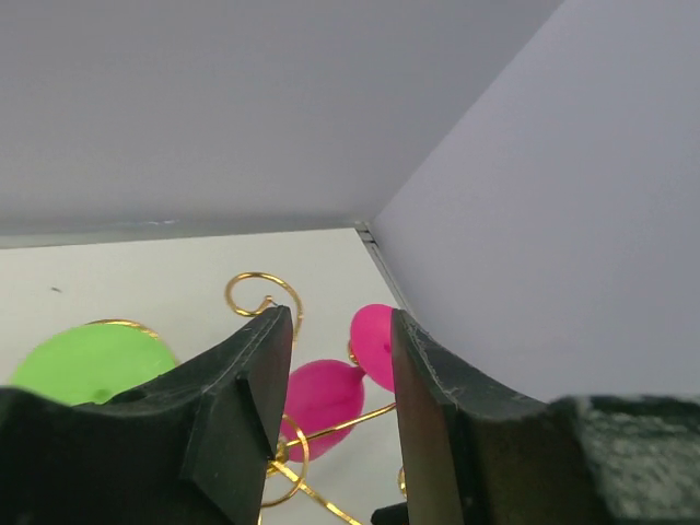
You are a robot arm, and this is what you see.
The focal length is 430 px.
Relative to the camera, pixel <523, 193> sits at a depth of 76 cm.
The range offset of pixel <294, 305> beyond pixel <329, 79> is 14 cm.
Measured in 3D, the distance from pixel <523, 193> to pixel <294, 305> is 45 cm.
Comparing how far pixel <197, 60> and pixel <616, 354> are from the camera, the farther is pixel <616, 354>.
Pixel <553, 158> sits 71 cm from the camera.
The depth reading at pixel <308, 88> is 60 cm.
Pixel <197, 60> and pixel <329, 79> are 19 cm apart.
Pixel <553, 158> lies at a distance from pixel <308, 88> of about 42 cm.
